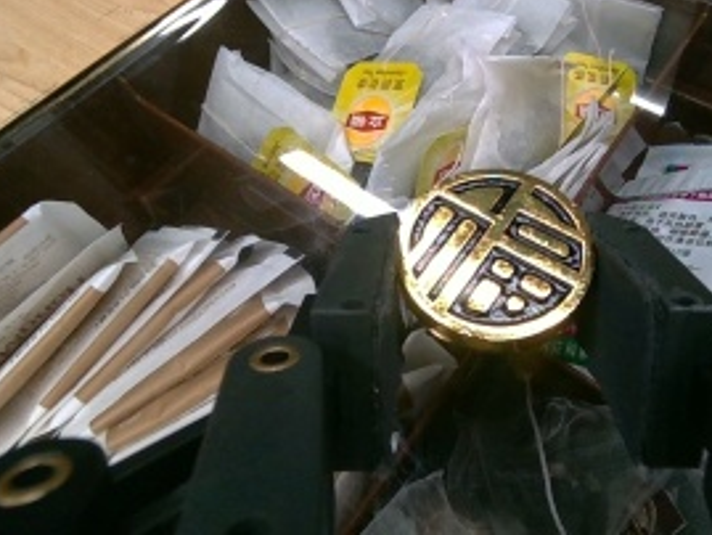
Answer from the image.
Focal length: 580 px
Width-wise, the gold coin comes in at 2.9 cm.
The photo places the gold coin at a depth of 9.0 cm.
